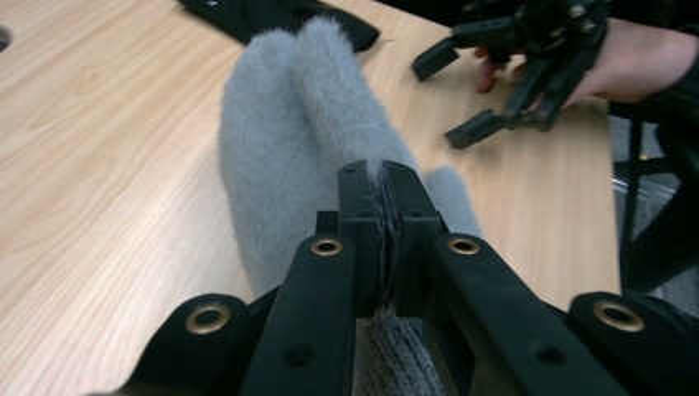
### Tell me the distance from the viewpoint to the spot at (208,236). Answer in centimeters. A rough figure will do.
22

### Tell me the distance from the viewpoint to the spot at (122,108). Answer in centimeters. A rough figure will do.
27

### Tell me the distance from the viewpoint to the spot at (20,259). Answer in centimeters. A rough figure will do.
20

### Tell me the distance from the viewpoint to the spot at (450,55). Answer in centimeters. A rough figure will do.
31

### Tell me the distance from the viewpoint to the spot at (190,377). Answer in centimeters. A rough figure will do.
5

